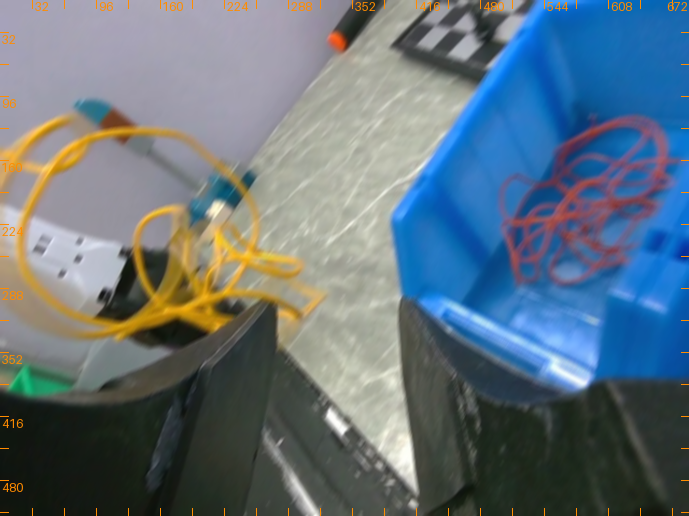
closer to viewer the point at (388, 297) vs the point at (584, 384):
The point at (584, 384)
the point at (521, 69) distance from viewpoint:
30.5cm
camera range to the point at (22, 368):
62.6cm
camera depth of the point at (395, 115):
53.6cm
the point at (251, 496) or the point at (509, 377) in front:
The point at (509, 377)
